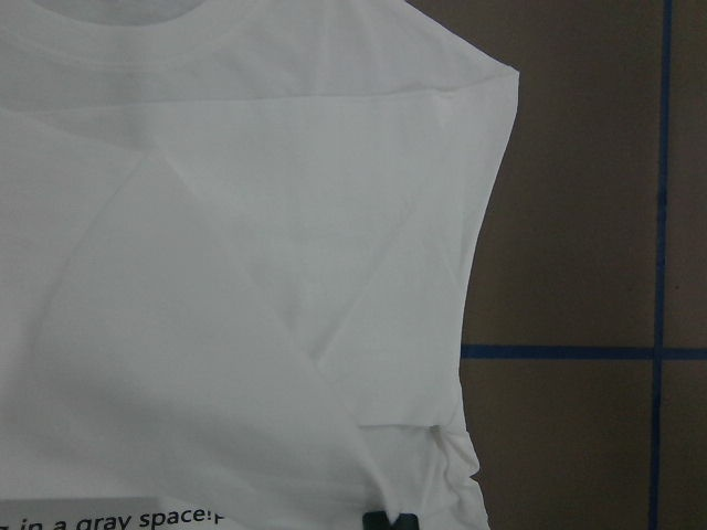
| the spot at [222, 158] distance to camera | 11.5 inches. |
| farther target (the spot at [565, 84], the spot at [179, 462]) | The spot at [565, 84]. |
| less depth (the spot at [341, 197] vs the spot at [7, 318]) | The spot at [7, 318]. |
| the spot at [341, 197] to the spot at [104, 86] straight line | 5.6 inches. |
